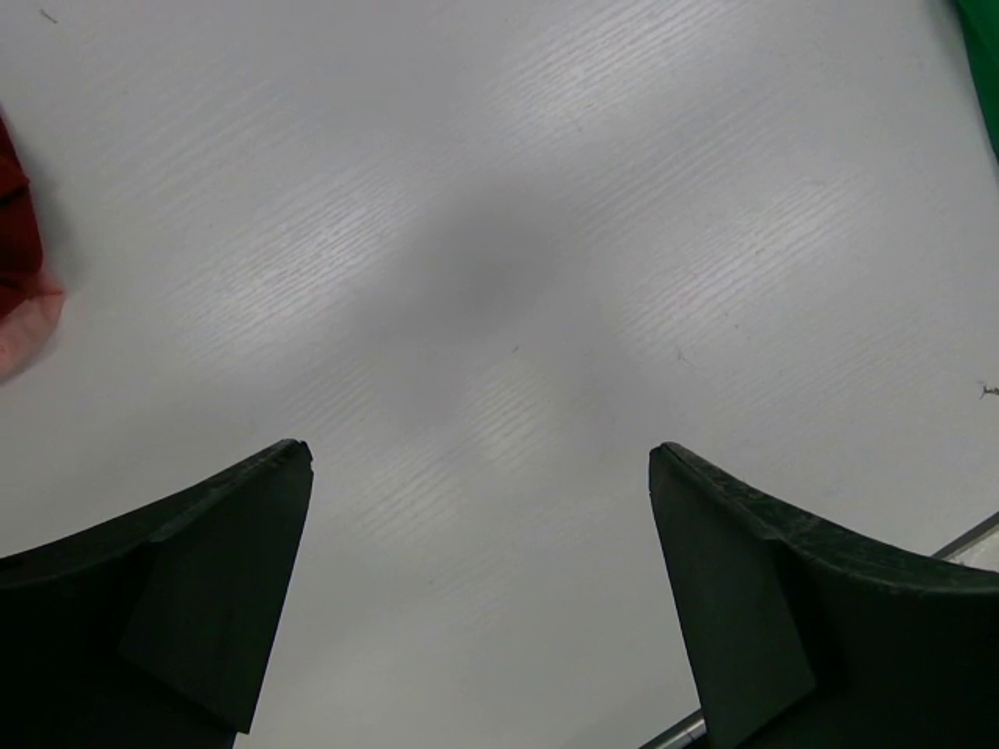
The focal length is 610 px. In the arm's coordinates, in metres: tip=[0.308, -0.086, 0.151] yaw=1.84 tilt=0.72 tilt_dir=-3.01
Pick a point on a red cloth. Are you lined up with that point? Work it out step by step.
Red cloth: at (28, 292)
Going straight down, the gripper lands at: (456, 366)
Offset right in the image ≈ -0.168 m
Offset up in the image ≈ 0.036 m
Image right, in the arm's axes = (cos(yaw), sin(yaw)) = (cos(1.84), sin(1.84)) = (-0.266, 0.964)
Image up, in the arm's axes = (-sin(yaw), cos(yaw)) = (-0.964, -0.266)
Move = offset right · image right + offset up · image up = -0.168 · (-0.266, 0.964) + 0.036 · (-0.964, -0.266) = (0.010, -0.172) m
Target = tip + move = (0.308, -0.086) + (0.010, -0.172) = (0.318, -0.258) m
Length of the move = √(0.010² + (-0.172)²) = 0.172 m
Lined up (within 0.02 m)? 0.172 ≥ 0.02, so no
